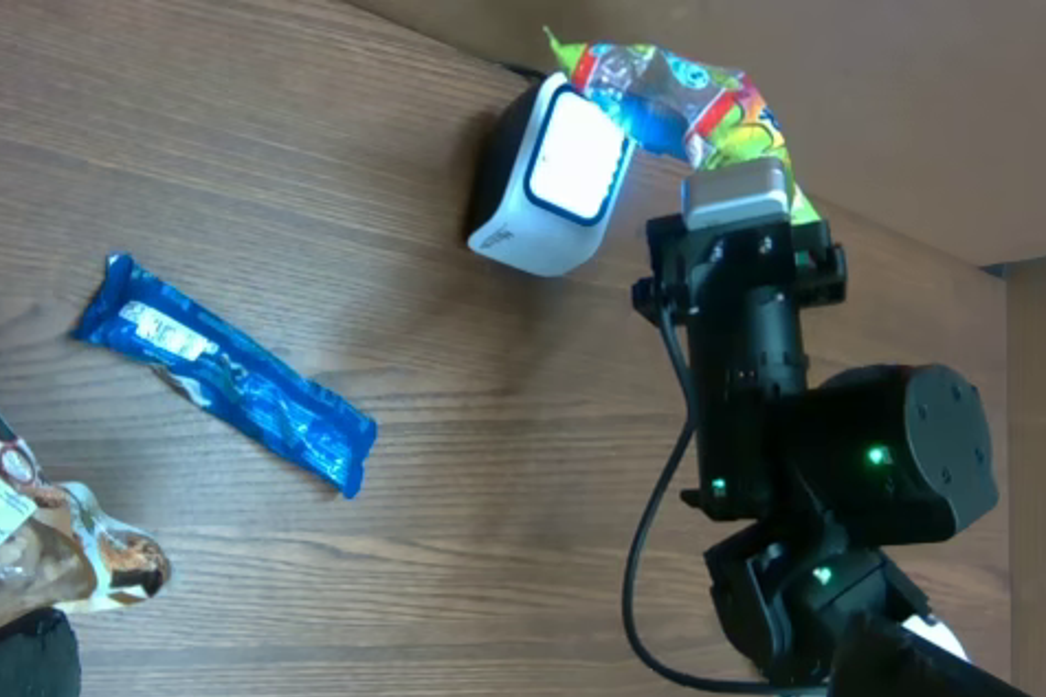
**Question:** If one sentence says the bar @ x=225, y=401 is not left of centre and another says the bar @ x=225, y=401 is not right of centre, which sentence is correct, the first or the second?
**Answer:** The second.

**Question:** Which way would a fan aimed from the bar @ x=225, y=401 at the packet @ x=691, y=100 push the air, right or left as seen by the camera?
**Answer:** Right.

